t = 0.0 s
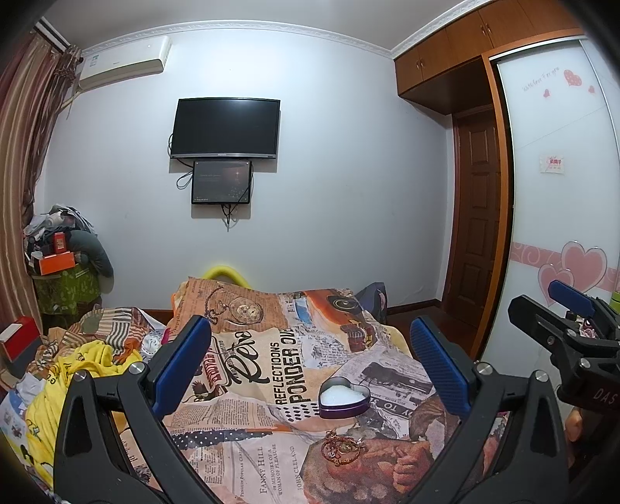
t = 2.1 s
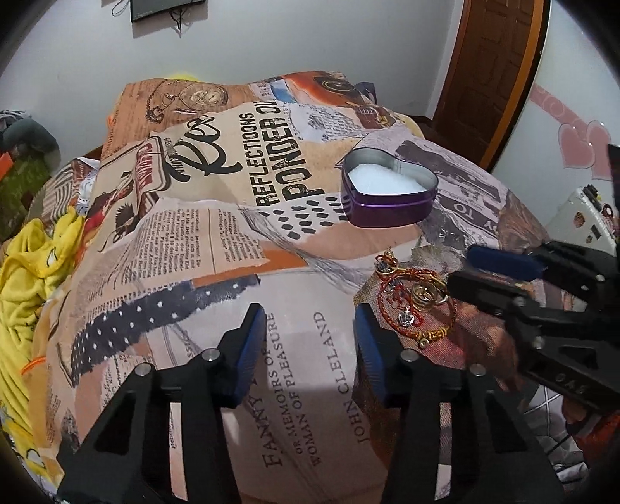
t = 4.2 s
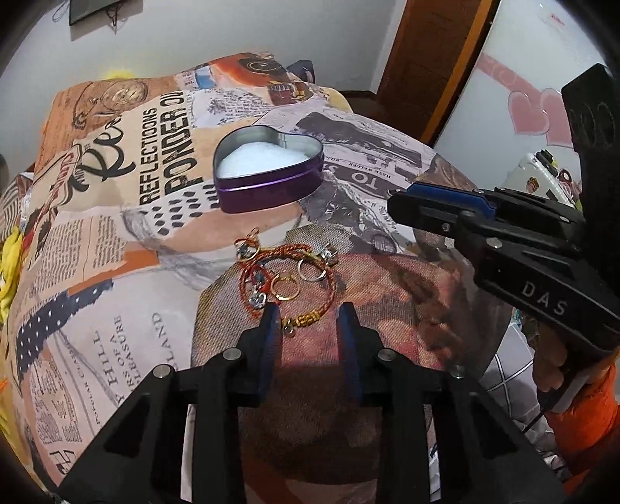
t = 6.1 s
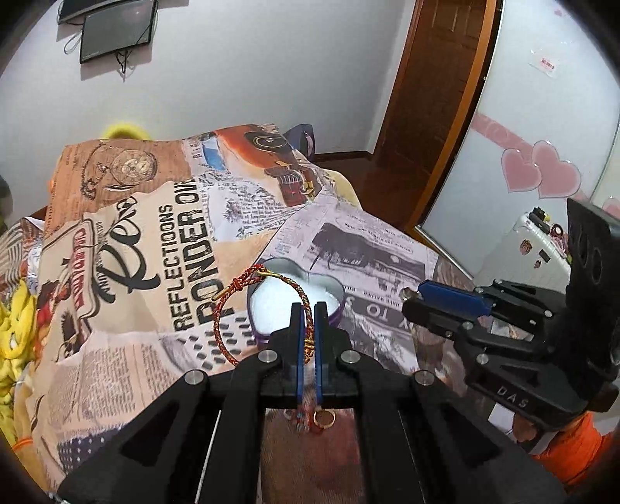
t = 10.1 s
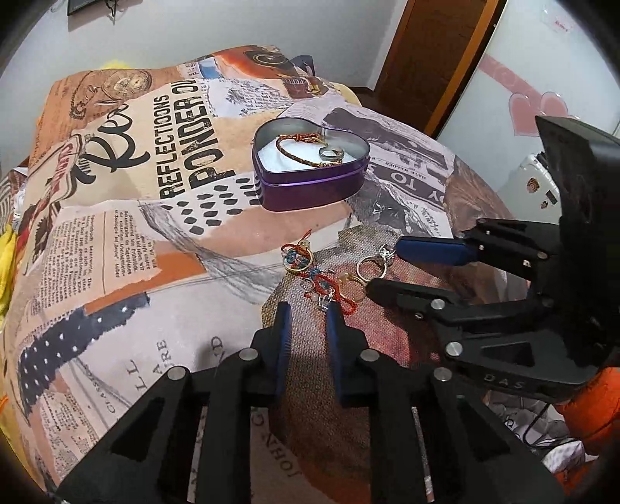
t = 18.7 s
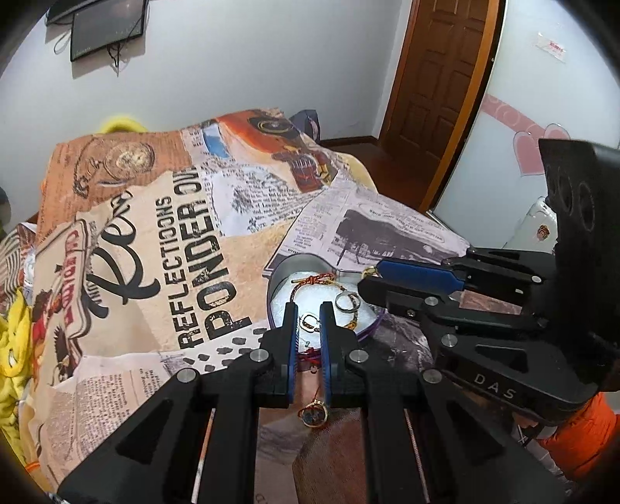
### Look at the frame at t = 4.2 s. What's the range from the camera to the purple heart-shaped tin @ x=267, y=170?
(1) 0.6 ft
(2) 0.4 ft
1

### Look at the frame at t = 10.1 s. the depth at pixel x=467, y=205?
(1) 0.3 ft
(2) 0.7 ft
2

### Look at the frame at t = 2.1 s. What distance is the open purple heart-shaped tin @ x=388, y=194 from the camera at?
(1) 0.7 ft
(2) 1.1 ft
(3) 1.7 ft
1

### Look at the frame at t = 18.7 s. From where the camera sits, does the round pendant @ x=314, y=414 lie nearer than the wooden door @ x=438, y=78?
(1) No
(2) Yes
2

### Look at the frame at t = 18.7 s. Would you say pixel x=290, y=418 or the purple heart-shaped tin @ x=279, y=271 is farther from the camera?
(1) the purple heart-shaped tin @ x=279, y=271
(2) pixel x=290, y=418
1

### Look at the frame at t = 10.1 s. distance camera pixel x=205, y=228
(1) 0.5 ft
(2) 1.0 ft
1

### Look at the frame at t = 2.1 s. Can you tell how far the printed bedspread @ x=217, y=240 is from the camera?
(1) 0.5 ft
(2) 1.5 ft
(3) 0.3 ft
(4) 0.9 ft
1

